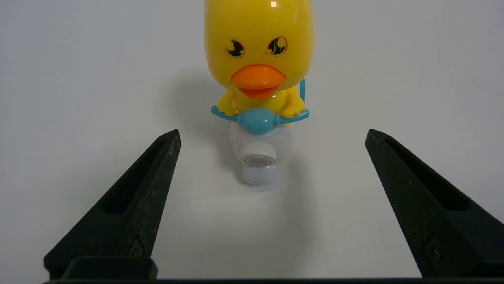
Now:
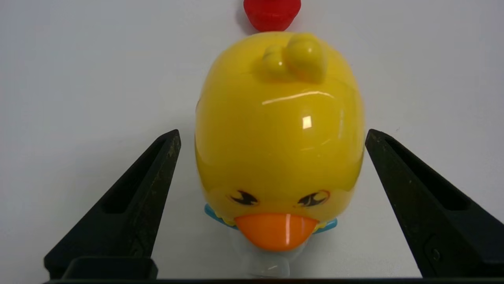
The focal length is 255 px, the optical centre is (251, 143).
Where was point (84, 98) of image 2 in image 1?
[109, 61]
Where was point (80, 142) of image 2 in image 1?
[108, 93]
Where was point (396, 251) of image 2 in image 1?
[366, 159]
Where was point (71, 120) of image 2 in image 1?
[99, 78]
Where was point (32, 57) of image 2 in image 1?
[64, 32]
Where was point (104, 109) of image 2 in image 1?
[126, 68]
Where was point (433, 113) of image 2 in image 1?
[399, 58]
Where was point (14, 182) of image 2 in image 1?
[56, 124]
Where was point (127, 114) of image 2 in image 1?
[145, 70]
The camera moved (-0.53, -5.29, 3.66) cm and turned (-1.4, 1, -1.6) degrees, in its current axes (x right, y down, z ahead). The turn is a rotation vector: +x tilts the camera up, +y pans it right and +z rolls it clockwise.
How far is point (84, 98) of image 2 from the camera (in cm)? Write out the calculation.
In image 1: (109, 61)
Lens distortion: small
With the camera's turn undone = (109, 61) rotated by (1.4, -1, 1.6) degrees = (104, 49)
Parallax in y = 49 − 98 = -49 px
Pixels from centre = 49 − 143 = -94 px
Depth = (focal length × move down − pixels from centre × move ahead) / parallax = (255 × (-5.29) − (-94) × 3.66) / (-49) = (-1348.95 − (-344.04)) / (-49) = -1004.91 / (-49) = 20.5 cm
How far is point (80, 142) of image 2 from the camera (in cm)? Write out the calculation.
In image 1: (108, 93)
Lens distortion: small
With the camera's turn undone = (108, 93) rotated by (1.4, -1, 1.6) degrees = (103, 82)
Parallax in y = 82 − 142 = -60 px
Pixels from centre = 82 − 143 = -61 px
Depth = (focal length × move down − pixels from centre × move ahead) / parallax = (255 × (-5.29) − (-61) × 3.66) / (-60) = (-1348.95 − (-223.26)) / (-60) = -1125.69 / (-60) = 18.8 cm
